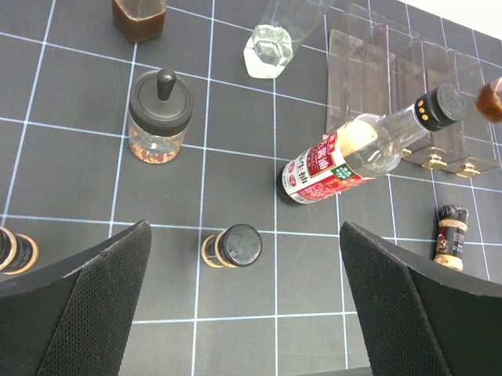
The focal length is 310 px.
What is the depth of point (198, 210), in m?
0.393
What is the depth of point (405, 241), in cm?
50.1
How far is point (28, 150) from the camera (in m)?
0.341
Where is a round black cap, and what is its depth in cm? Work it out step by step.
Location: (161, 102)
Endpoints: (130, 98), (192, 106)
Size in the image = sqrt((192 - 130)^2 + (106 - 98)^2) = 63 px
Real size ≈ 5.7 cm
Depth = focal length * real size / size in the image = 310 * 5.7 / 63 = 28.0 cm
